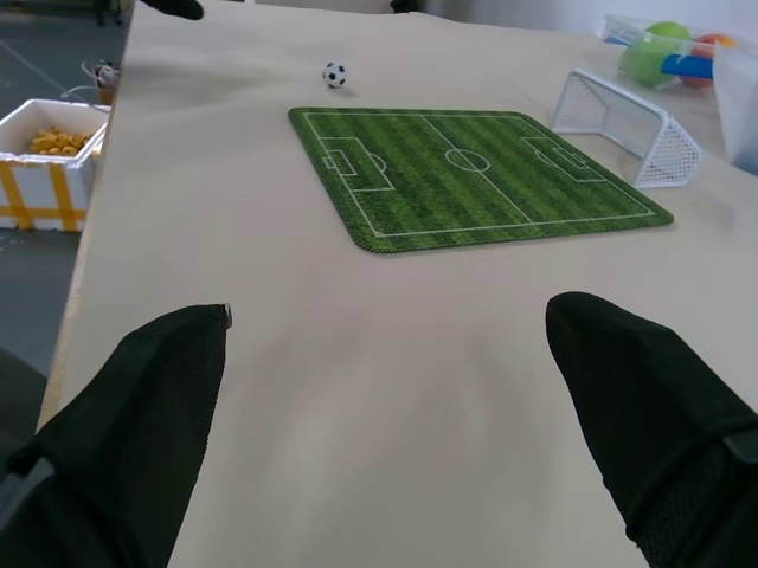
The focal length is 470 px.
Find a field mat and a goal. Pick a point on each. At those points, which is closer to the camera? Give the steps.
Field mat: at (475, 173), depth ≈ 33.0 cm
Goal: at (627, 128), depth ≈ 40.3 cm
Comparison: 33.0 < 40.3
Answer: field mat
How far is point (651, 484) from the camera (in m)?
0.067
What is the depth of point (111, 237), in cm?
22.6
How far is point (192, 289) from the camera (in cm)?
20.5
